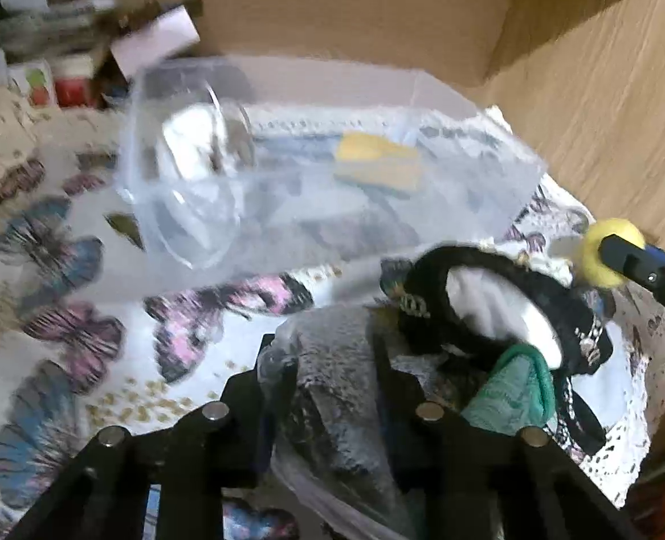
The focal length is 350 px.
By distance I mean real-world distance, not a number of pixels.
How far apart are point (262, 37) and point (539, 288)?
353 mm

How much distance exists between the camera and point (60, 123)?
17.9 centimetres

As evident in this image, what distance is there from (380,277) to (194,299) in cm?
10.0

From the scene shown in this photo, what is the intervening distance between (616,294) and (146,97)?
15.13 inches

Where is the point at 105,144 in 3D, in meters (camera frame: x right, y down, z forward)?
(-0.176, -0.096, 0.218)

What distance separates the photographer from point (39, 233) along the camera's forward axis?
15.8cm

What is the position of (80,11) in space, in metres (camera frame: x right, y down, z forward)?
(-0.174, -0.178, 0.143)

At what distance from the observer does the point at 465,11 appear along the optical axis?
35.7 centimetres

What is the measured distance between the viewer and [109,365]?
127 millimetres

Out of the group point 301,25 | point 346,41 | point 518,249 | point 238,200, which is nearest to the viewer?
point 238,200

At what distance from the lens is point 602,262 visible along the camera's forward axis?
0.162 m

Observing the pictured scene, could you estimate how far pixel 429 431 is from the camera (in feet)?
0.241

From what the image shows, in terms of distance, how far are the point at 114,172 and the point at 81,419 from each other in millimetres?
172

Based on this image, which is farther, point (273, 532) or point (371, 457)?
point (273, 532)

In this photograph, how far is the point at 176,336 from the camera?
0.473 ft

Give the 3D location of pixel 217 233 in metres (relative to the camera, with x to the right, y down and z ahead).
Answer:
(-0.048, -0.015, 0.141)

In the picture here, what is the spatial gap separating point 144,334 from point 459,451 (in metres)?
0.134

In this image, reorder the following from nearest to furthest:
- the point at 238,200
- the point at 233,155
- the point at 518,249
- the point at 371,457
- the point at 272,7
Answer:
the point at 371,457
the point at 238,200
the point at 233,155
the point at 518,249
the point at 272,7

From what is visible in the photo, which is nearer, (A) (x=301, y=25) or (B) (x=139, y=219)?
(B) (x=139, y=219)

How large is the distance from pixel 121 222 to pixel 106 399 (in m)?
0.111

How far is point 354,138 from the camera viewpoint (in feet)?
0.809

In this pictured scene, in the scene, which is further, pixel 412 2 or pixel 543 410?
pixel 412 2

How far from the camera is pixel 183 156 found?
0.524 feet
